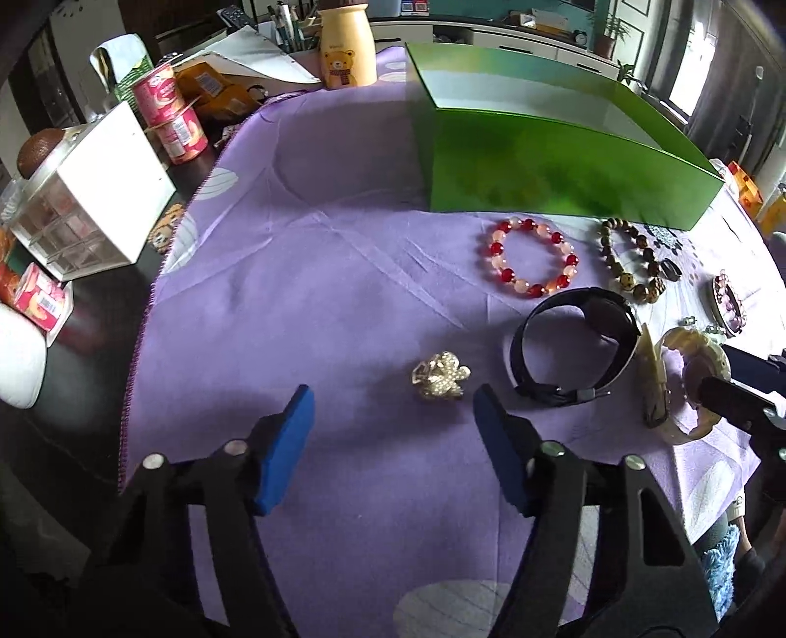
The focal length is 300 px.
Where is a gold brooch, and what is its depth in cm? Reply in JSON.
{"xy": [439, 376], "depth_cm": 12.4}
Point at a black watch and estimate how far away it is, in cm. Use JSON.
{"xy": [572, 340], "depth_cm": 14.0}
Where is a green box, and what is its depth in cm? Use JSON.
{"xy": [564, 166], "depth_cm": 14.5}
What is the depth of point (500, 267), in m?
0.16
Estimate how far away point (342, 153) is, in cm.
22.5
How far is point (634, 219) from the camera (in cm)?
17.9
